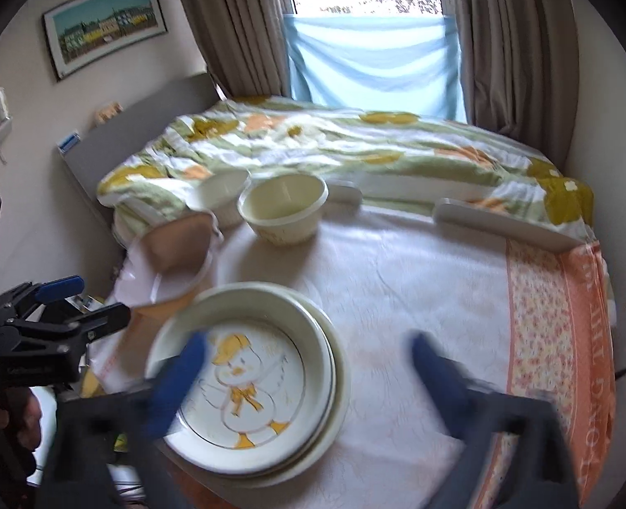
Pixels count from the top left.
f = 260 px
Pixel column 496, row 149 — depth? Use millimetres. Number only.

752

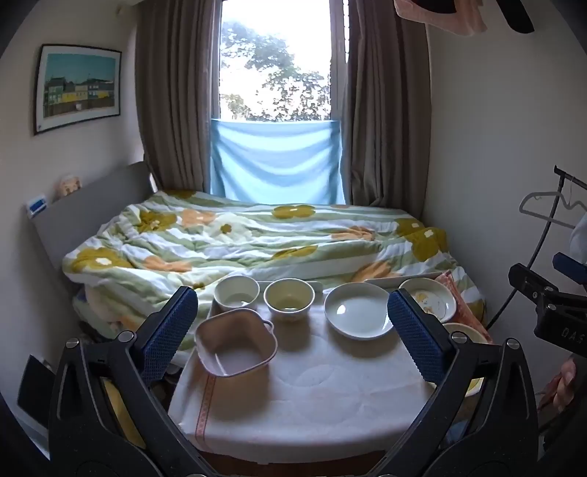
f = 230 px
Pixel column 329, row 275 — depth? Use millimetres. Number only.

915

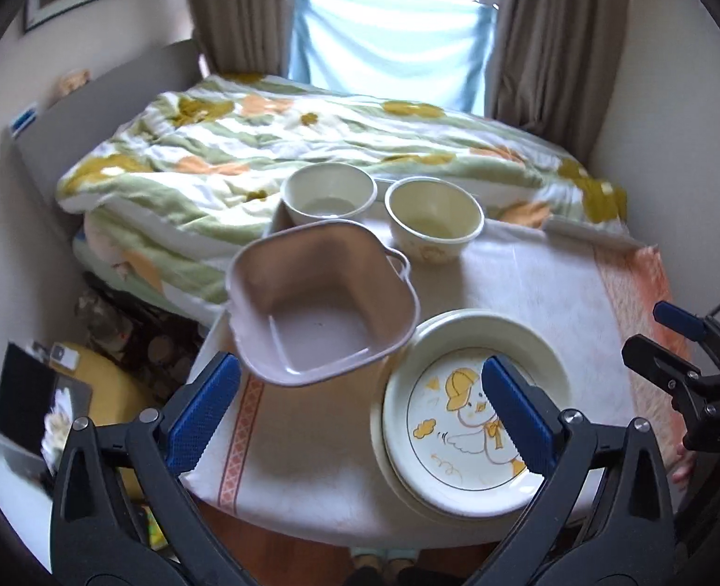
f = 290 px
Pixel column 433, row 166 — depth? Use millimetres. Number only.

668

